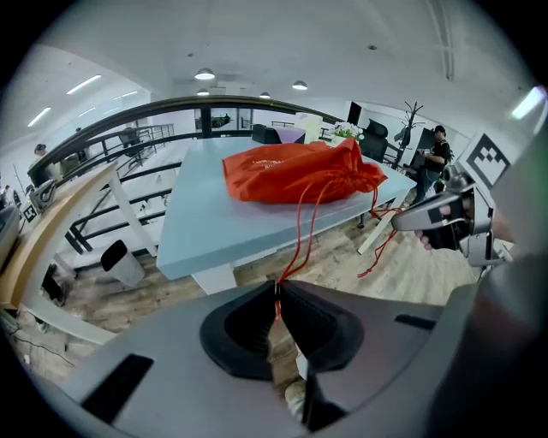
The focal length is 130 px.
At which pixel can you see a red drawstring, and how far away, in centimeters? (300, 230), 14.6 cm
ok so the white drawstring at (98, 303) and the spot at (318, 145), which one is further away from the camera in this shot Not in view
